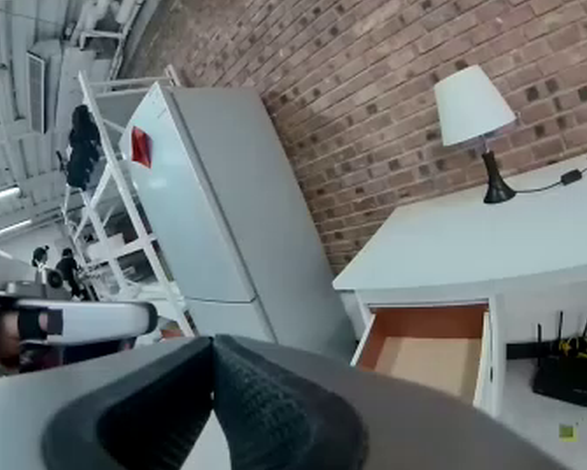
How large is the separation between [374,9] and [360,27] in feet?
0.284

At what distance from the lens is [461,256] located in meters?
0.575

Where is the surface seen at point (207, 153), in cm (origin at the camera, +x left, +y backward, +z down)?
(29.9, -87.8, -29.3)

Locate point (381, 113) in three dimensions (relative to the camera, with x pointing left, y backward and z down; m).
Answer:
(-0.363, -1.000, -0.467)

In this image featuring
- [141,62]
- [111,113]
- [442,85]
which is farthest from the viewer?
[141,62]

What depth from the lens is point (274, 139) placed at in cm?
118.8

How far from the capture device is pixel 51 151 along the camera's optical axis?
2.823 meters

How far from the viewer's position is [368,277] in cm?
66.0

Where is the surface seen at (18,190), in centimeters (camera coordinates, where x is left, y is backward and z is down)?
(412.3, -258.3, -61.0)

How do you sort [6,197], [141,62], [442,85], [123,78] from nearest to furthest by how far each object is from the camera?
1. [442,85]
2. [141,62]
3. [123,78]
4. [6,197]

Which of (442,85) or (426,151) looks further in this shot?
(426,151)

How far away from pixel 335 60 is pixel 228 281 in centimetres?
98.7

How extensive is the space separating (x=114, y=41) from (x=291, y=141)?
172.8cm

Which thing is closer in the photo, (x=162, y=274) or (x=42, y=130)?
(x=162, y=274)

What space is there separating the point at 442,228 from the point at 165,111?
94.6 centimetres

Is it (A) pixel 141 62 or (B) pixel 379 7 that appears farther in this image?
(A) pixel 141 62

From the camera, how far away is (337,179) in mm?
1225

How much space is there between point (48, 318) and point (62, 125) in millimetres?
3117

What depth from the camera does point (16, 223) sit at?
293.5 cm

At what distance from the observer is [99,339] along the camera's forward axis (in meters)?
0.146

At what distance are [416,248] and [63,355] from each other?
755 millimetres

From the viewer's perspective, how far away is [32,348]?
0.131m

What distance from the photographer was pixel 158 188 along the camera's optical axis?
3.180 feet
